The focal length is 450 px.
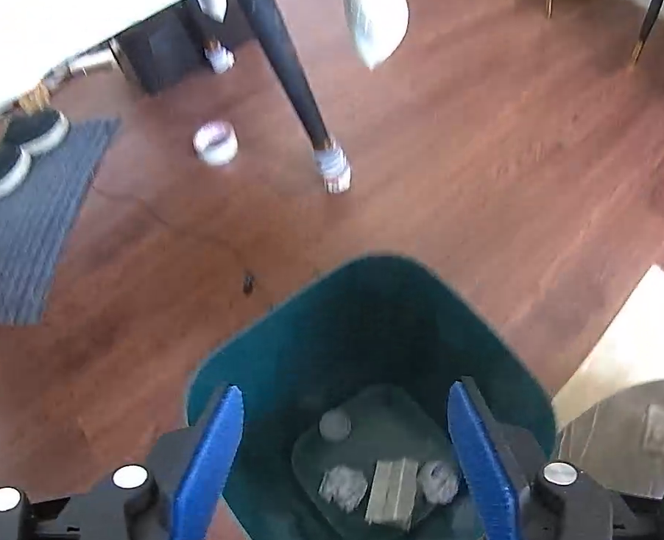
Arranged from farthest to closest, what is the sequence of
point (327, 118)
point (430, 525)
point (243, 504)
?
point (327, 118)
point (430, 525)
point (243, 504)

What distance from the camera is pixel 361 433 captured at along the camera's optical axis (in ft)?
1.780

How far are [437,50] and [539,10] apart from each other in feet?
1.422

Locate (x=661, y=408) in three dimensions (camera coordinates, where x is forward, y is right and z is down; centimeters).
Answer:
(38.2, 36.0, 15.3)

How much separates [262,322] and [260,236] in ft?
1.378

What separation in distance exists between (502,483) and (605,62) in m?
1.211

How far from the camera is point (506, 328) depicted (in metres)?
0.602

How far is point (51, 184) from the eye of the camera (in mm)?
904

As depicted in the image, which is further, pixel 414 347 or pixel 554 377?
pixel 554 377

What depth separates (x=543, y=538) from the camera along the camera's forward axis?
60mm

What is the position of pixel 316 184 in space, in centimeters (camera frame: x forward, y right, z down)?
(78.4, -2.8, -15.0)

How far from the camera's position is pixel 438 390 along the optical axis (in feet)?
1.550

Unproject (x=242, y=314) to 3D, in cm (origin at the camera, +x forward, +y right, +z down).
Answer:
(66.9, -13.4, 6.6)

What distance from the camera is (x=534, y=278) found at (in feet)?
2.090

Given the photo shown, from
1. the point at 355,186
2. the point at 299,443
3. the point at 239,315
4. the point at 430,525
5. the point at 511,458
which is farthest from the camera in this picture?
the point at 355,186

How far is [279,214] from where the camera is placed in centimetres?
75.9

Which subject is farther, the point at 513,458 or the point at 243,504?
the point at 243,504

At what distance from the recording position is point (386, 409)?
0.555m

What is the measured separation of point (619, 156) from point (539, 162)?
188mm

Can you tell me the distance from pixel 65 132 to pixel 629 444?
130.4cm

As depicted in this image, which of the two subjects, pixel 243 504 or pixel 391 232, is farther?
pixel 391 232

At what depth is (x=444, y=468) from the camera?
49.0 centimetres

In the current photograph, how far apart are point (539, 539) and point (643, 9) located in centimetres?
171.8
